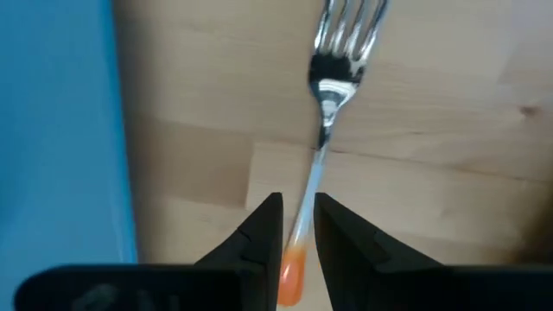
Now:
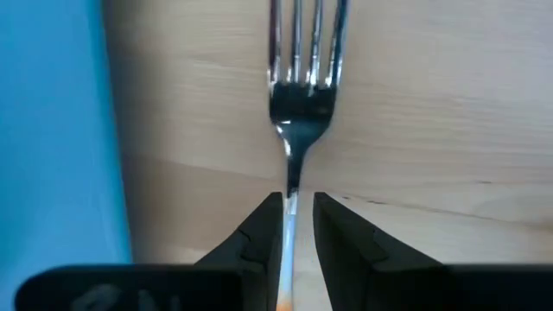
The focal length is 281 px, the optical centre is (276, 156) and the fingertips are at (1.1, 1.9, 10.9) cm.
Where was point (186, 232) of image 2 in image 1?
[176, 183]
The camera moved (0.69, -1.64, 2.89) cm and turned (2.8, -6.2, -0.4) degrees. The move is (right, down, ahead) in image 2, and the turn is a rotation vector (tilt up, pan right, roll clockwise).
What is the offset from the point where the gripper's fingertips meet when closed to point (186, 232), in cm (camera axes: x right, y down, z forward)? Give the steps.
Same point in image 1: (176, 183)
Lens distortion: small
Without the rotation = (176, 183) rotated by (-2.8, 6.2, 0.4) degrees = (208, 195)
Disparity in y = 195 − 232 = -37 px
Pixels from centre = 195 − 156 = 39 px
Depth = (focal length × move down − pixels from centre × move ahead) / disparity = (281 × (-1.64) − 39 × 2.89) / (-37) = (-460.84 − 112.71) / (-37) = -573.55 / (-37) = 15.5 cm
Right of the camera = (x − centre x) × depth / focal length = (186 − 276) × 15.5 / 281 = -5.0 cm
Down from the camera = (y − centre y) × depth / focal length = (232 − 156) × 15.5 / 281 = 4.2 cm
From the fingertips = (right, down, depth) − fingertips = (-5.0, 4.2, 15.5) − (1.1, 1.9, 10.9) = (-6.1, 2.3, 4.6) cm
Between the fingers? no
